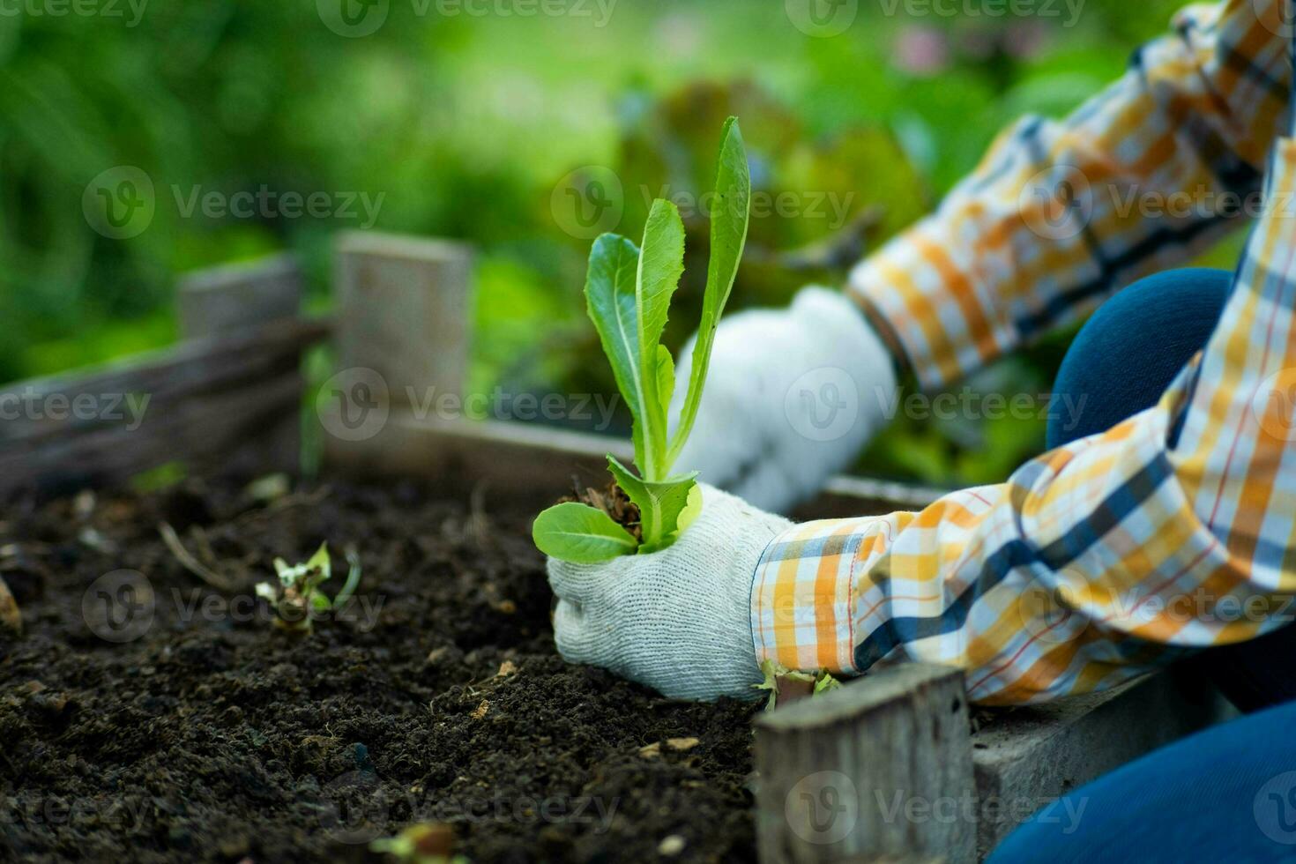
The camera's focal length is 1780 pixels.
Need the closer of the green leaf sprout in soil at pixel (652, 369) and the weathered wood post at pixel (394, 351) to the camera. the green leaf sprout in soil
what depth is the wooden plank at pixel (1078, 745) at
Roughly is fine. 76 centimetres
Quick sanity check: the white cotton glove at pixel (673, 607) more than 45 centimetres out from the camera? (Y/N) Y
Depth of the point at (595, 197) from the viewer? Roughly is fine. 142 centimetres
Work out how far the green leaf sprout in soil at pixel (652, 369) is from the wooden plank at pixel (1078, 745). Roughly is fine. 24 centimetres
